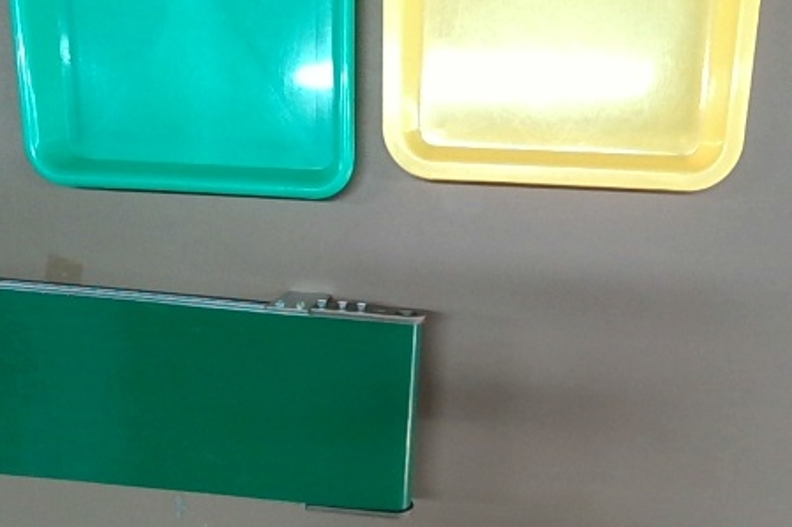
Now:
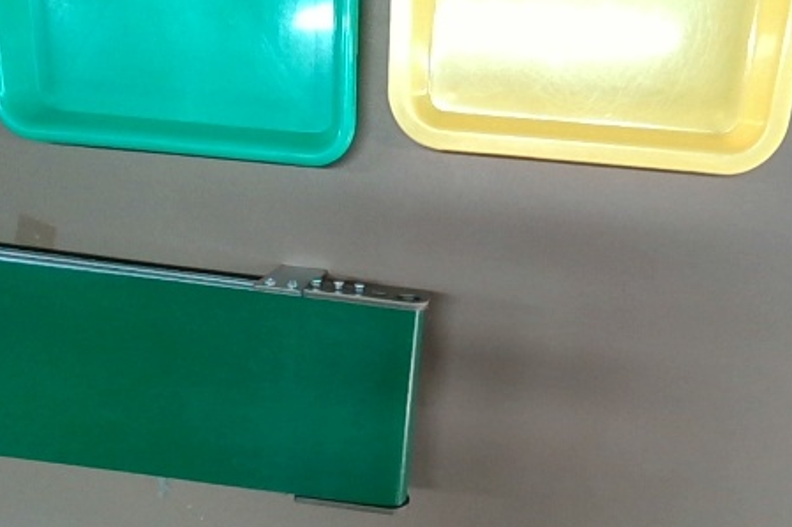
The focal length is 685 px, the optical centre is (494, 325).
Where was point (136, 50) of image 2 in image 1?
[156, 102]
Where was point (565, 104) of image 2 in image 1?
[542, 135]
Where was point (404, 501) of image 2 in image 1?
[409, 506]
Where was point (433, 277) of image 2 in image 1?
[429, 298]
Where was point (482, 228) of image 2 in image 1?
[472, 249]
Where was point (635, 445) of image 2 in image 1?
[624, 448]
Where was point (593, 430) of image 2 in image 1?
[584, 436]
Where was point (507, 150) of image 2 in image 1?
[491, 177]
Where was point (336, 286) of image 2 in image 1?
[340, 305]
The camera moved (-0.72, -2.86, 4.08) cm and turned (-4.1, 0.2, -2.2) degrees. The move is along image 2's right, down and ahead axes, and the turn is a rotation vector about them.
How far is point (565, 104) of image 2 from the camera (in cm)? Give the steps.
Match in image 1: (542, 135)
Lens distortion: small
Corrected for the turn = (542, 135) rotated by (4.1, -0.2, 2.2) degrees = (549, 83)
Shift in y = 83 - 104 = -21 px
Pixels from centre = 83 - 325 = -242 px
Depth = (focal length · move down - pixels from centre · move ahead) / shift = (685 · (-2.86) - (-242) · 4.08) / (-21) = (-1959.1 - (-987.36)) / (-21) = -971.74 / (-21) = 46.3 cm
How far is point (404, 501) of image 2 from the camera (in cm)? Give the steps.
Match in image 1: (409, 506)
Lens distortion: small
Corrected for the turn = (409, 506) rotated by (4.1, -0.2, 2.2) degrees = (402, 451)
Shift in y = 451 - 501 = -50 px
Pixels from centre = 451 - 325 = 126 px
Depth = (focal length · move down - pixels from centre · move ahead) / shift = (685 · (-2.86) - 126 · 4.08) / (-50) = (-1959.1 - 514.08) / (-50) = -2473.18 / (-50) = 49.5 cm
